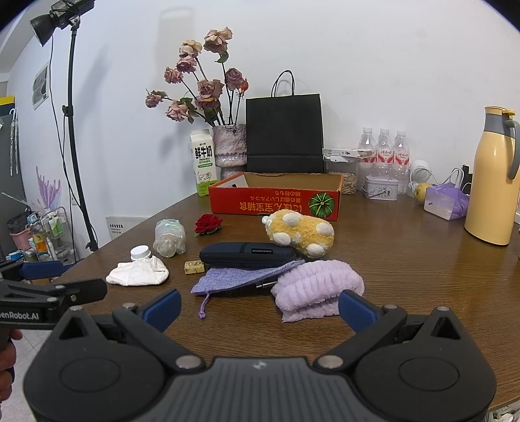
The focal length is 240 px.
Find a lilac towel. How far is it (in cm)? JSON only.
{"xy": [307, 291], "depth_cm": 24.3}
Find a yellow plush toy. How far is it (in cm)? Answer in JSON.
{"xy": [311, 235], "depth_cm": 34.0}
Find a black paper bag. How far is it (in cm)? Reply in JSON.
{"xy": [284, 128], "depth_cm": 71.8}
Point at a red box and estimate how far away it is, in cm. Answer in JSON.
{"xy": [252, 194], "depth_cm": 57.3}
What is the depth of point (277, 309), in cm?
28.2
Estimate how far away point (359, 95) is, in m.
0.691
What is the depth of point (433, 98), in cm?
59.7
